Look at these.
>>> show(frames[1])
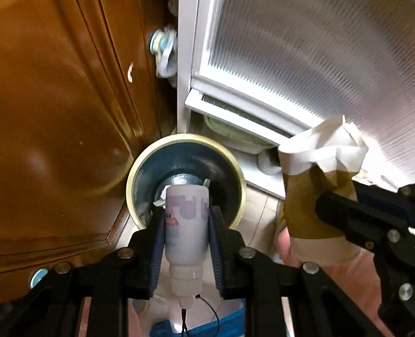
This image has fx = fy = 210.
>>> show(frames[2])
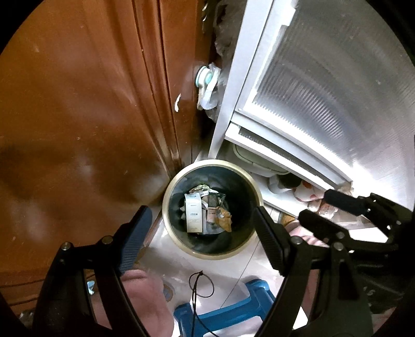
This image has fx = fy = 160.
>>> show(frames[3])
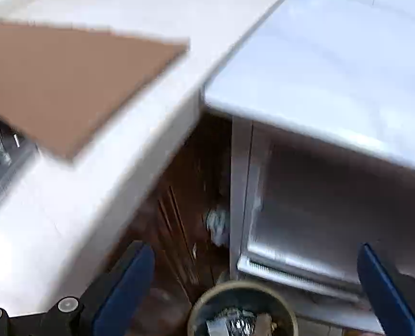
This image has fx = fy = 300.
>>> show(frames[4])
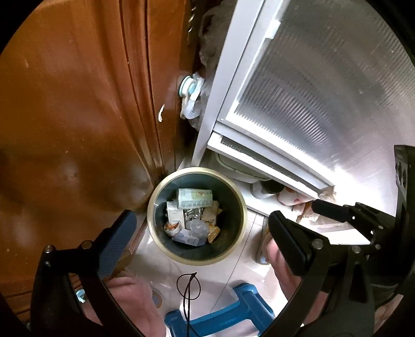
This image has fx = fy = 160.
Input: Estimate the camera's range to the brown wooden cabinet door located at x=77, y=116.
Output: about 7.4 centimeters
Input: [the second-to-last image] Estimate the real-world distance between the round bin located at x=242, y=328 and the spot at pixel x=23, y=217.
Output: about 65.8 centimeters
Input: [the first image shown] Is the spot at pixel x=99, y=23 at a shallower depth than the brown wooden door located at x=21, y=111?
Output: no
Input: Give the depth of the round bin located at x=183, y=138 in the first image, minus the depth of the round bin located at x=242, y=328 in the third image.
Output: -24.6 centimeters
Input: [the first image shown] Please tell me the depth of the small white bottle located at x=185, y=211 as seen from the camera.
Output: about 9.6 centimeters
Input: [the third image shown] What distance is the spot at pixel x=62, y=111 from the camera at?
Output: about 21.4 centimeters
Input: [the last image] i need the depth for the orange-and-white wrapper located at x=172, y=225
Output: about 46.5 centimeters
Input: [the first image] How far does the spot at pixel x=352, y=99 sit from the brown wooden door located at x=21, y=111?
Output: about 29.7 centimeters
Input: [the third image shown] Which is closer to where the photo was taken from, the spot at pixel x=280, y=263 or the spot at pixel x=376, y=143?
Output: the spot at pixel x=376, y=143
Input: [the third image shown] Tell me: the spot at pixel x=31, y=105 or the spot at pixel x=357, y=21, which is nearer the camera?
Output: the spot at pixel x=31, y=105
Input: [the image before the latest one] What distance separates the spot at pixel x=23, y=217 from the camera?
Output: about 16.6 centimeters
